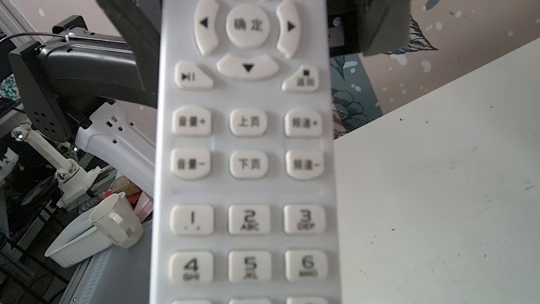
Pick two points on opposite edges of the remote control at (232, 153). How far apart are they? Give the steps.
Actual size: about 4.4 cm
Edges: (156, 153), (332, 153)
Size in pixels = 332 - 156 = 176 px
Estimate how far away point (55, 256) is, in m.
0.901
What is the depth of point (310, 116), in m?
0.086
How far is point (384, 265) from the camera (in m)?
0.440
